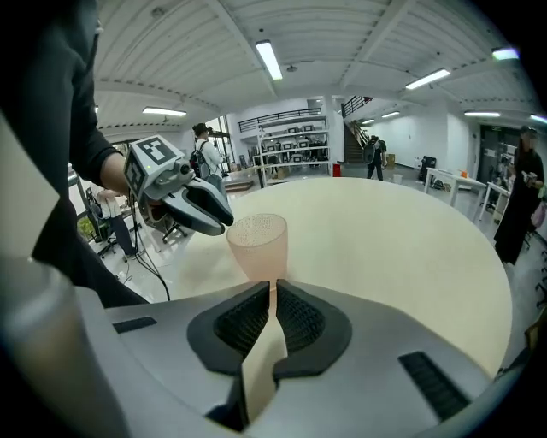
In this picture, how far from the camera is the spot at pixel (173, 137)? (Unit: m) 3.62
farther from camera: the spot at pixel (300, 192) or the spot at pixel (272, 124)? spot at pixel (272, 124)
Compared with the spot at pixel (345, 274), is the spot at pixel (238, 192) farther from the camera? yes
